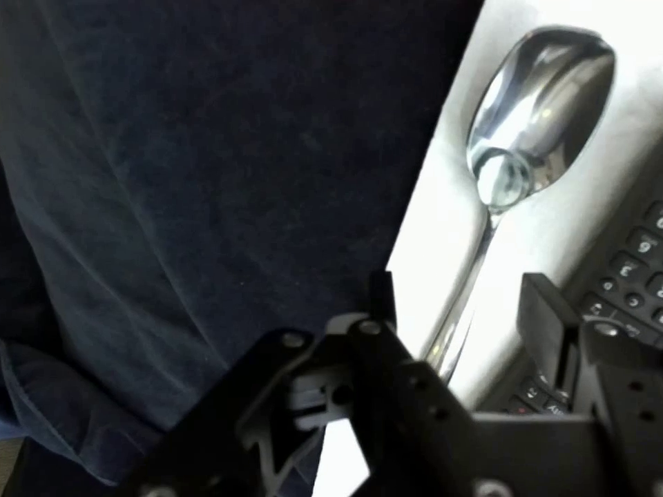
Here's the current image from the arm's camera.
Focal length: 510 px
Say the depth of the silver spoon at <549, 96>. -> 6.1 inches
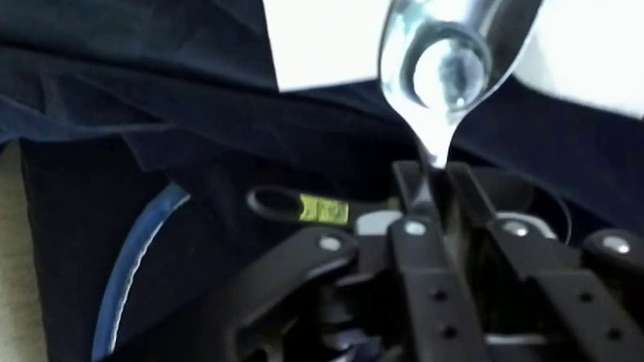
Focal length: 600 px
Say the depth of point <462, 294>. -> 3.9 inches
